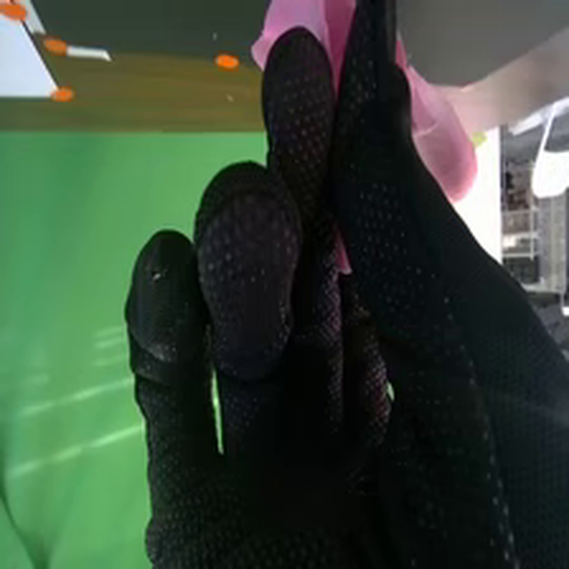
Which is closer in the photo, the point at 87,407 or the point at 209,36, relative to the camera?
the point at 209,36

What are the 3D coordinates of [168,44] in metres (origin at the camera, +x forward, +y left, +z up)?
(0.207, 0.086, 0.097)

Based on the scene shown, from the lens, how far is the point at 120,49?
20.3 centimetres

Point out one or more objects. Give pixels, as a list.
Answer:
- pink bloom [440,143]

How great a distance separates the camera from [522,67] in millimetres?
324

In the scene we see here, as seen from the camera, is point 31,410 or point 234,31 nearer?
point 234,31

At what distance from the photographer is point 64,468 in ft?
3.124

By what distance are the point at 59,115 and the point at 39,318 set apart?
878mm

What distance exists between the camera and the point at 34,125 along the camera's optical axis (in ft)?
0.896

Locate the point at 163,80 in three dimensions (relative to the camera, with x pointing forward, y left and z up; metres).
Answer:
(0.245, 0.106, 0.098)

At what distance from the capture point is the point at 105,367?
0.996 meters

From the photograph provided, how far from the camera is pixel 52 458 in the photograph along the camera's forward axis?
0.935 metres

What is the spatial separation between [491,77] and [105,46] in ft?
1.284

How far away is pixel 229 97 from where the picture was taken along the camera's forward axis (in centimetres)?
29.3

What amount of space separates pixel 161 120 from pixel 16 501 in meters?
1.037

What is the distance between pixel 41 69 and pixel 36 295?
934mm

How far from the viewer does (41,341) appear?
0.913 m

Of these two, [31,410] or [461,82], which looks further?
[31,410]
